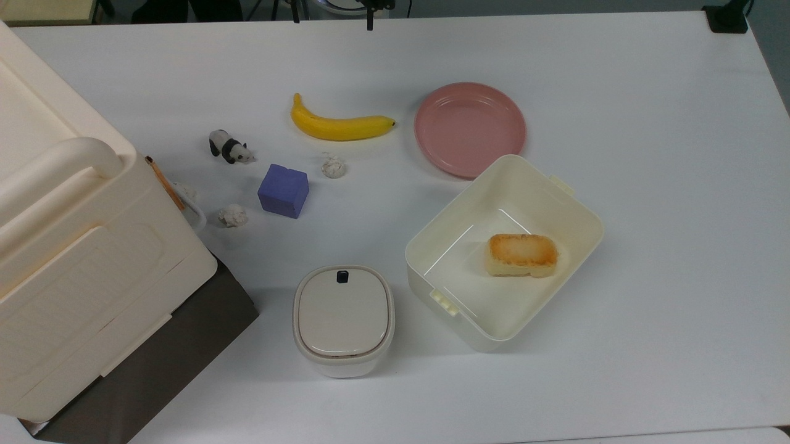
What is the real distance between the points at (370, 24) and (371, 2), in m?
0.040
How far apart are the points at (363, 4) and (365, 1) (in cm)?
0.5
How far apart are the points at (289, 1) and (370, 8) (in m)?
0.097
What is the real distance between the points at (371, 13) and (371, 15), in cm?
0.4
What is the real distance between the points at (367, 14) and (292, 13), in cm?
9.3
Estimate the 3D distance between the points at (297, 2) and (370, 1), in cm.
10.0
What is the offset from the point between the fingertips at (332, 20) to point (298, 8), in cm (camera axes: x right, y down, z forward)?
-4.2, -1.1, -0.7
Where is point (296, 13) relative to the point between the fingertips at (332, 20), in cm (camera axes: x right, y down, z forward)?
-4.2, -0.2, -1.7
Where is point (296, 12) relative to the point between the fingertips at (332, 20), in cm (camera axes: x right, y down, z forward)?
-4.2, -0.4, -1.7
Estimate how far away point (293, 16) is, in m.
0.683
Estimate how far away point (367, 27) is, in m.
0.690
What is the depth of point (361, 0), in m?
0.639
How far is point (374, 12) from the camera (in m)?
0.669
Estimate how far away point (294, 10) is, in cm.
67.2
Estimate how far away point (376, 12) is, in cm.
66.9
